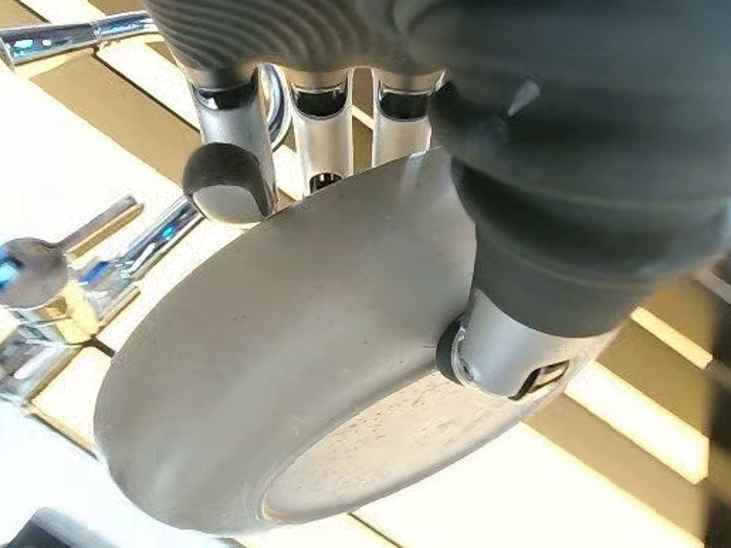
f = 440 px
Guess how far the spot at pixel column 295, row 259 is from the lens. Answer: Approx. 11 cm
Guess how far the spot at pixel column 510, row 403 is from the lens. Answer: Approx. 18 cm
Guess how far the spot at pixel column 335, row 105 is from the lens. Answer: Approx. 14 cm
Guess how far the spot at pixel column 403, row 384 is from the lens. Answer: Approx. 11 cm
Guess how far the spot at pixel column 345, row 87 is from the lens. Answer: Approx. 14 cm
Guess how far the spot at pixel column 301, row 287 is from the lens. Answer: Approx. 10 cm
